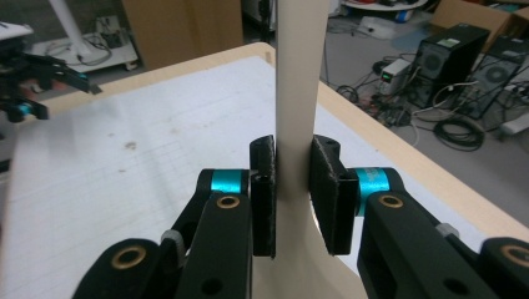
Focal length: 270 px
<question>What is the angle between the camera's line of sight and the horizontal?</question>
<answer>45°</answer>
